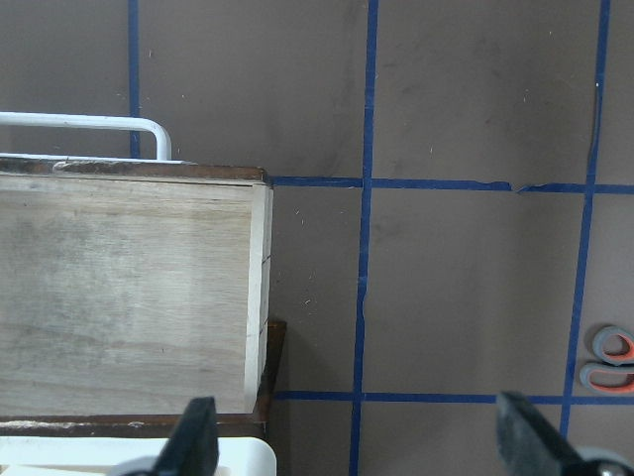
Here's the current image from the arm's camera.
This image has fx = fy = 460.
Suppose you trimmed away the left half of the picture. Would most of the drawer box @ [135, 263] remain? no
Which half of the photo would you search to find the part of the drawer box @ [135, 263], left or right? left
